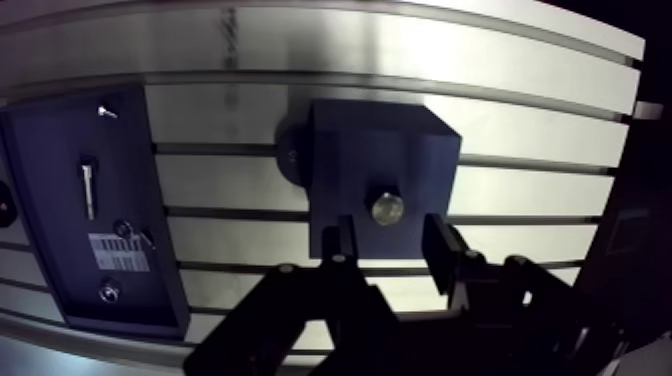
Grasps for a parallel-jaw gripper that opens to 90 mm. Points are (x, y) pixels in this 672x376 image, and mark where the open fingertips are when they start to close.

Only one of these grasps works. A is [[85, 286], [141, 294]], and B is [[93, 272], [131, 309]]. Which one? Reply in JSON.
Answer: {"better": "A", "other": "blocked"}

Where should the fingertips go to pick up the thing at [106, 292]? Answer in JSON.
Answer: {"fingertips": [[83, 284], [141, 294]]}

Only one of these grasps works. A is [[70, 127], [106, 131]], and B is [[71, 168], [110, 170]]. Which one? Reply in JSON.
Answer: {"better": "B", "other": "misses"}

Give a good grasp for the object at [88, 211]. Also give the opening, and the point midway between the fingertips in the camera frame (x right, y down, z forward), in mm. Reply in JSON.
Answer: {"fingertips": [[74, 185], [109, 190]], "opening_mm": 32, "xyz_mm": [-173, -3, 252]}

